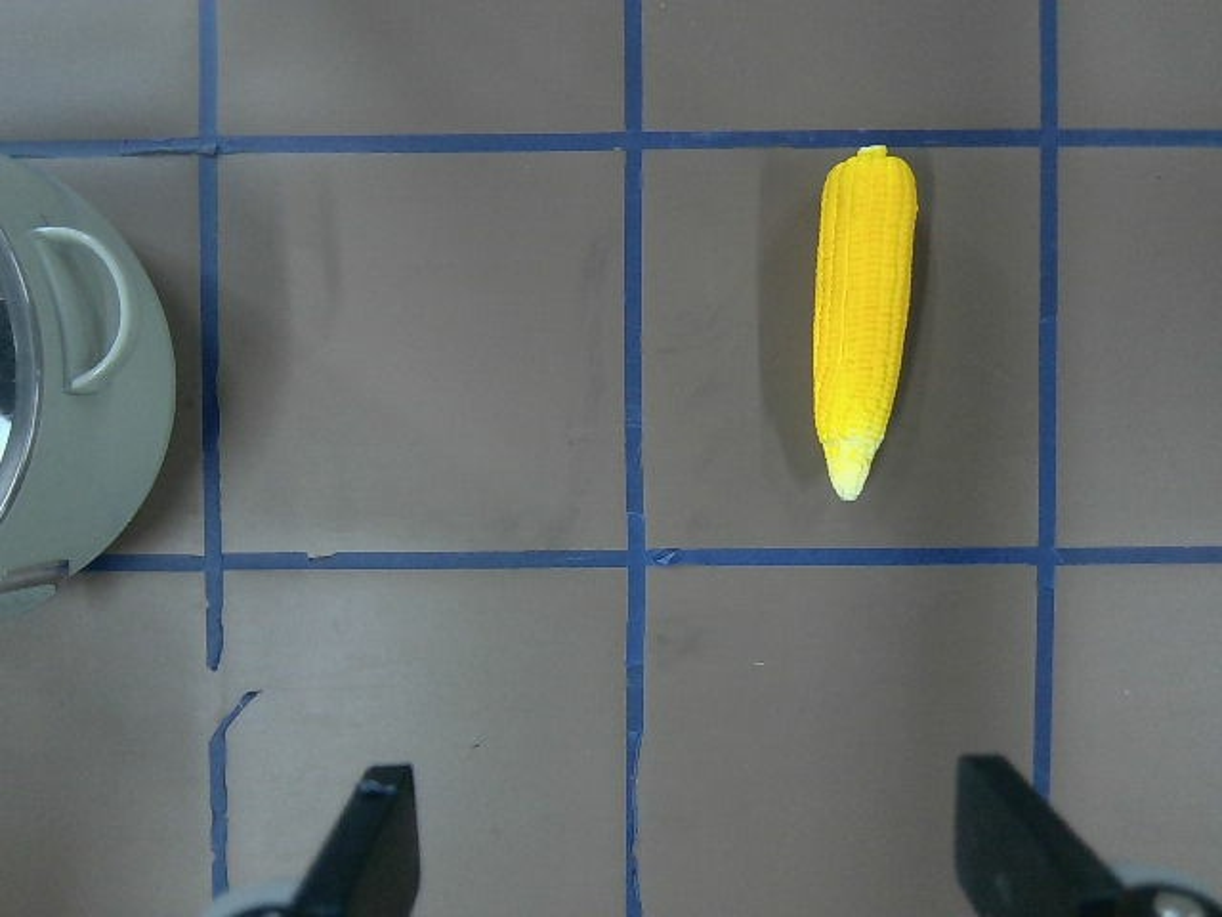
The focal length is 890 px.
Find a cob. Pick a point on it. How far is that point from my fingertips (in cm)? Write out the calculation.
Where the fingertips would meet: pixel (681, 780), depth ≈ 16.0 cm
Cob: pixel (867, 220), depth ≈ 45.8 cm
Forward = object depth - fingertip depth = 45.8 - 16.0 = 29.8 cm
Right of the fingertips ≈ 11.9 cm
Down from the fingertips ≈ -18.2 cm
Straight-line distance = √(forward² + right² + down²) = √(29.8² + 11.9² + (-18.2)²) = 36.9 cm
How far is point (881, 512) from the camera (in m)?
0.51
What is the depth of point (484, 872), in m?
0.52
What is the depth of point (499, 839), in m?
0.52
